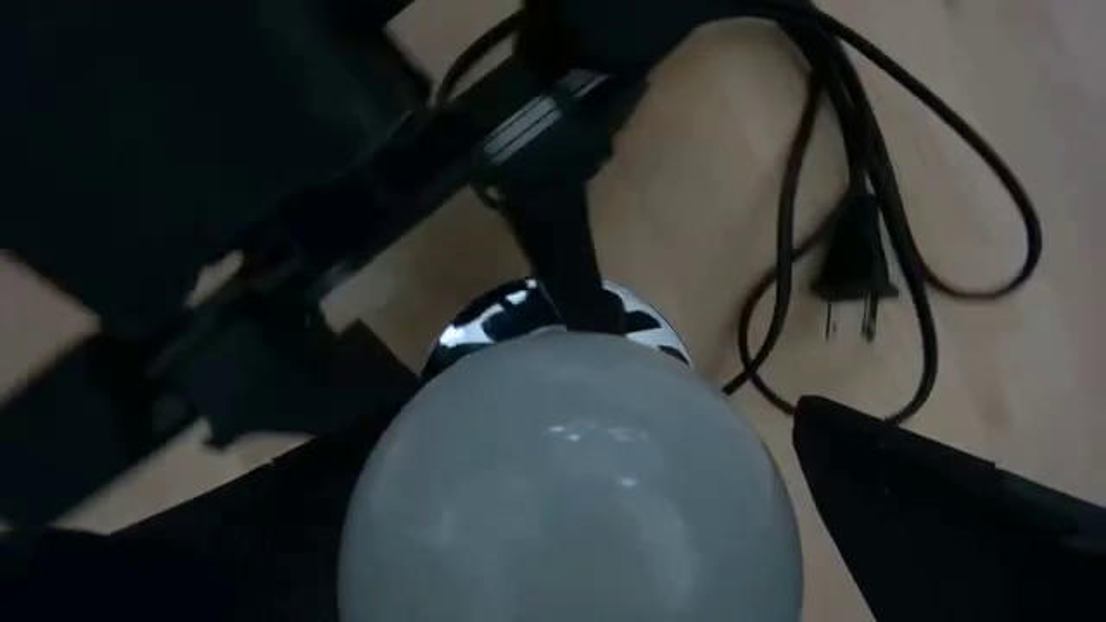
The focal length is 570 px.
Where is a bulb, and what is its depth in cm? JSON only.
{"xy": [571, 484], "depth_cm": 6.7}
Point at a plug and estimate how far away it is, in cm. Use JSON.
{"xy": [864, 294], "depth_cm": 20.2}
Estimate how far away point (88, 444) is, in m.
0.112
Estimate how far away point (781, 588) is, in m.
0.072
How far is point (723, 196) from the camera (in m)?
0.206
